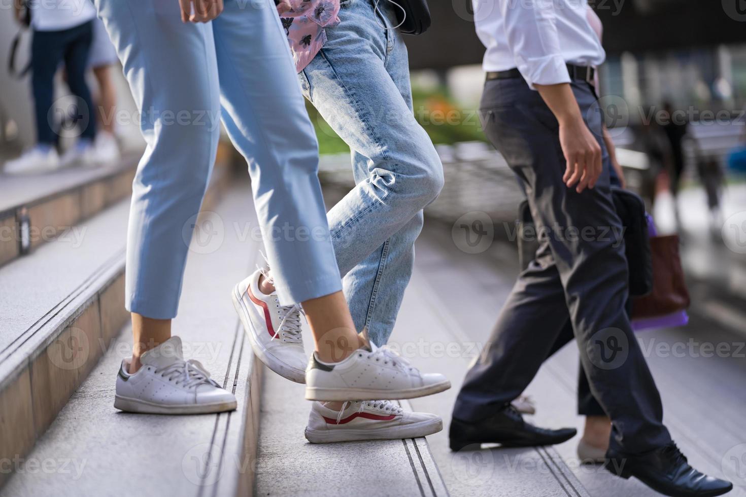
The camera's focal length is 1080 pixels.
How wide should I open the fingers to get around the black dress shoe at (x=504, y=431) in m? Number only.
=> 0.09
Looking at the picture, what's the actual width of the white sneaker at (x=370, y=377) in m? Number only.
=> 0.10
What is the depth value of the brown leather handbag in m? Number only.
=> 2.45
